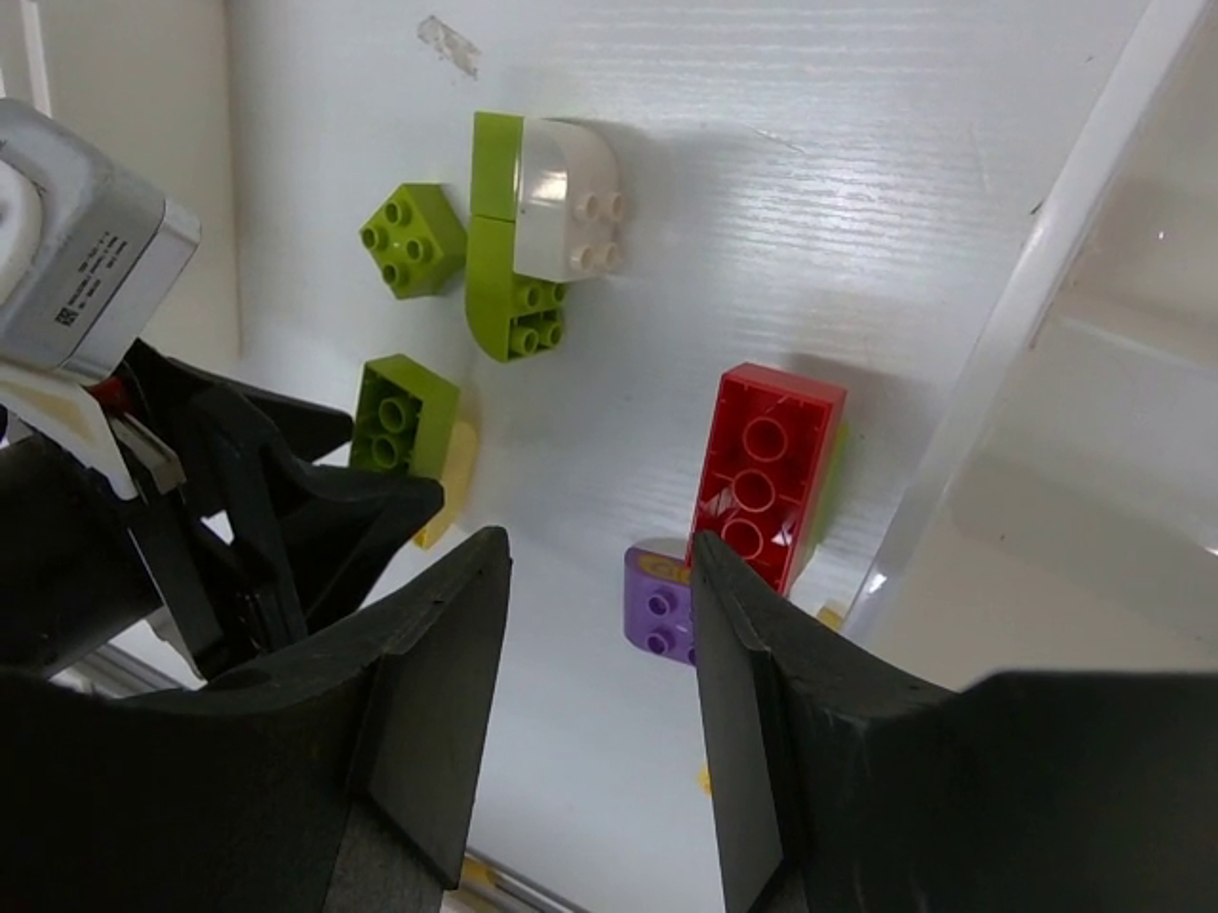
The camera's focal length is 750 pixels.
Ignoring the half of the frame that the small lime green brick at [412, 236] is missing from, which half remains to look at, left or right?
left
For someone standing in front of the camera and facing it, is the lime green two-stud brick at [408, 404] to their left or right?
right
